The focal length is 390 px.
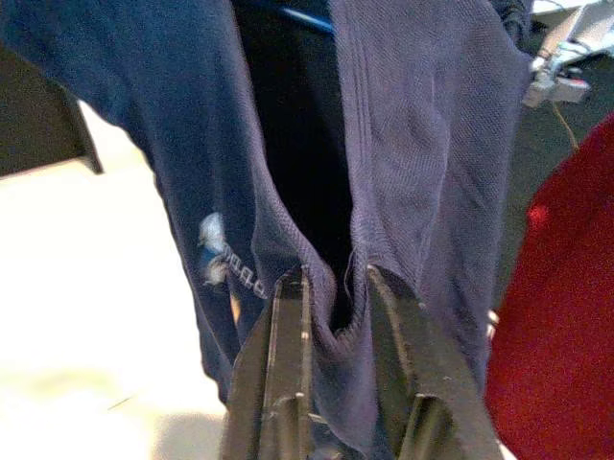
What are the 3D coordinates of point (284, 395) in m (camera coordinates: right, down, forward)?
(-0.004, 0.029, 0.064)

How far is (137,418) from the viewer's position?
2.744ft

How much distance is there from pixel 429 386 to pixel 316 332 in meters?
0.035

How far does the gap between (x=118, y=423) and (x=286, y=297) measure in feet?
3.083

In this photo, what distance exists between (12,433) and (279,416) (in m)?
1.045

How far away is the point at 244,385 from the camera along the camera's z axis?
70mm

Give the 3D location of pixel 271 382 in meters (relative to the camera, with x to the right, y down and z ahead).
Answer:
(-0.006, 0.027, 0.067)

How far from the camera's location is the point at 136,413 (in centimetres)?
84.2

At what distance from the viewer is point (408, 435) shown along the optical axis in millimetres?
69

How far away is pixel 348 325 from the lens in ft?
0.336

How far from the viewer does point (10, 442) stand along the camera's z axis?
795 millimetres

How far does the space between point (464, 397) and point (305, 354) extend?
2.8 cm

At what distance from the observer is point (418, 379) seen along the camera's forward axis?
6.7 centimetres

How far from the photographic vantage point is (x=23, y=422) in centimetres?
82.0

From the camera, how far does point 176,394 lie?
87.2cm

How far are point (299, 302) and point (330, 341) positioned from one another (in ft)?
0.065

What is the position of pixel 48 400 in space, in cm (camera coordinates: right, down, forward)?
(-57.6, 38.9, 85.0)
